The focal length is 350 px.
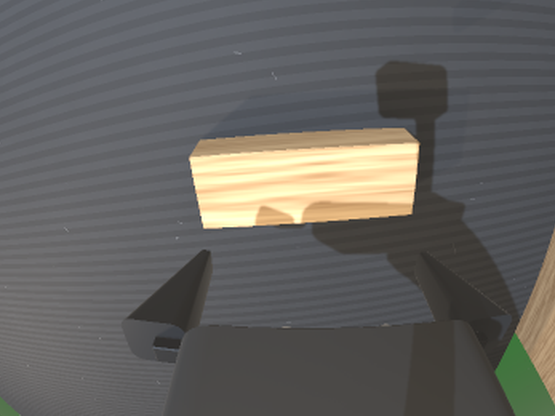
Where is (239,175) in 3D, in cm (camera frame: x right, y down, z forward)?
(-2.6, -2.2, 23.5)

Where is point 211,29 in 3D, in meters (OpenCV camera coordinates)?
(-0.047, -0.124, 0.217)

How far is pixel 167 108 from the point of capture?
0.25m

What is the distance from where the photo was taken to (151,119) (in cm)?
25.0

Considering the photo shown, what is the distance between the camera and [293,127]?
25.4 centimetres

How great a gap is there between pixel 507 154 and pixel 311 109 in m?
0.19

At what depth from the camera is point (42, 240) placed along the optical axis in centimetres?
31.5

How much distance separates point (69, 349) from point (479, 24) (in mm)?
613

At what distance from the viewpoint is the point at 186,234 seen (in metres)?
0.30

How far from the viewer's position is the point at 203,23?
0.21 m

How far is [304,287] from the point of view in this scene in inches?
13.25

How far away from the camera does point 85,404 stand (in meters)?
0.51
